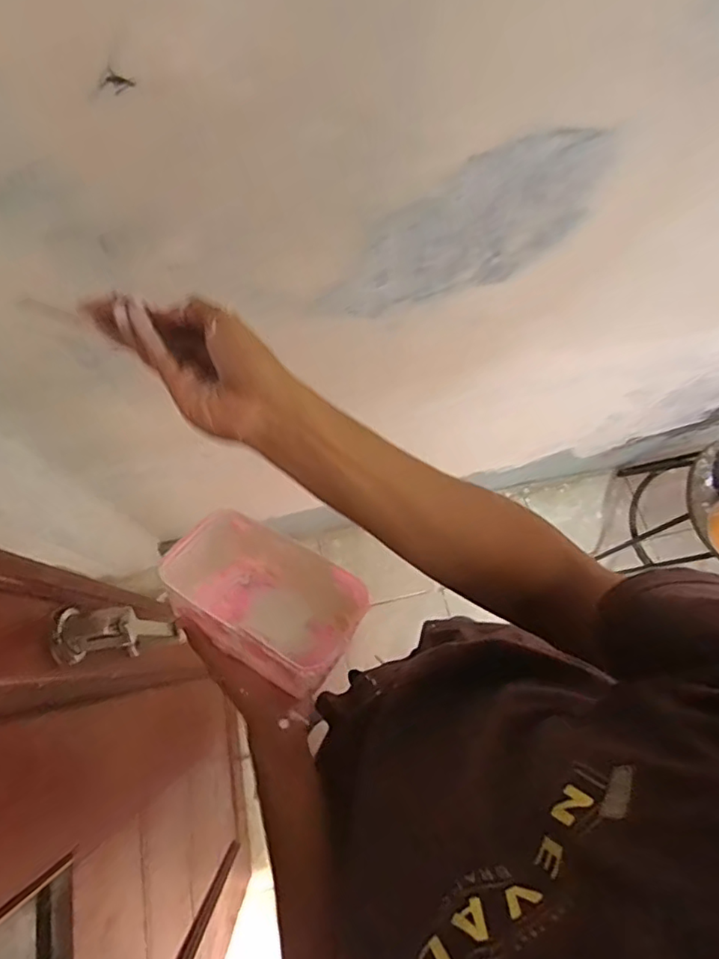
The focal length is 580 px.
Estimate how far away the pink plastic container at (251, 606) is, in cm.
57.8
